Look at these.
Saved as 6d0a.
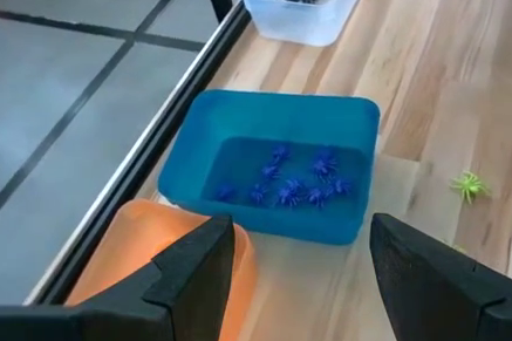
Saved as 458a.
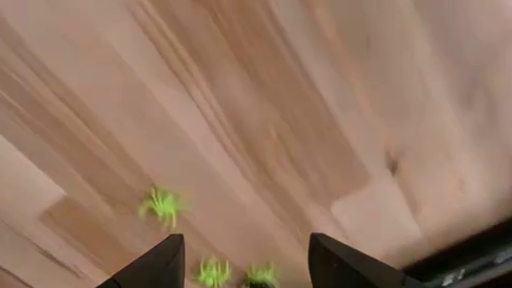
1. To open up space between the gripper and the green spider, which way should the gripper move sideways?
Right
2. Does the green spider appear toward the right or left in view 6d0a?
Right
